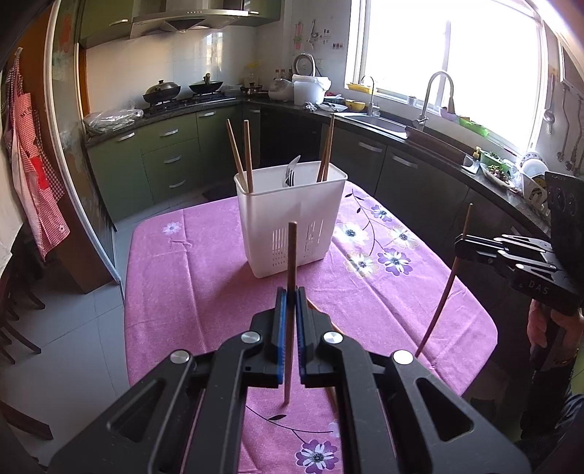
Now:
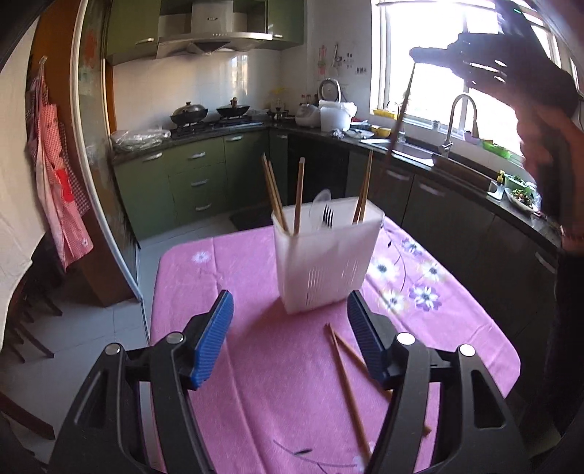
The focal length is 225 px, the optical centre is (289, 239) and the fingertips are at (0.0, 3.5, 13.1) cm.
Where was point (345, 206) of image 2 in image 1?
[308, 168]
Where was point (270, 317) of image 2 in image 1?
[238, 281]
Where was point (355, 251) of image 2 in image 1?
[318, 211]
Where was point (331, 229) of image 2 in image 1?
[293, 188]
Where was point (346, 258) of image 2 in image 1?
[310, 219]
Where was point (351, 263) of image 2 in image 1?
[317, 226]
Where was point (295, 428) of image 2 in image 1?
[267, 393]
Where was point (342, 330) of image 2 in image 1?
[310, 292]
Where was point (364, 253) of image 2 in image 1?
[328, 214]
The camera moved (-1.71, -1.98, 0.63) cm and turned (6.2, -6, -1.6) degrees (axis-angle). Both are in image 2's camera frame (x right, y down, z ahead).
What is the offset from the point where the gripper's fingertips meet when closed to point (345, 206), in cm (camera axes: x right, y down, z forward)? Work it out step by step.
In image 1: (308, 168)
Lens distortion: too large to triangulate
Depth ≈ 31.6 cm
Right of the camera ≈ 8.0 cm
Down from the camera ≈ -4.8 cm
From the fingertips = (right, down, depth) − fingertips = (8.0, -4.8, 31.6) − (0.0, 3.5, 13.1) = (8.0, -8.3, 18.5) cm
Would the fingertips close on that exact spot? no
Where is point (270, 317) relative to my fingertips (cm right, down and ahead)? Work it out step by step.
In image 1: (238, 281)
Lens distortion: too large to triangulate
Depth ≈ 33.8 cm
Right of the camera ≈ -3.0 cm
Down from the camera ≈ 12.3 cm
From the fingertips = (right, down, depth) − fingertips = (-3.0, 12.3, 33.8) − (0.0, 3.5, 13.1) = (-3.0, 8.8, 20.7) cm
Would the fingertips close on that exact spot? no
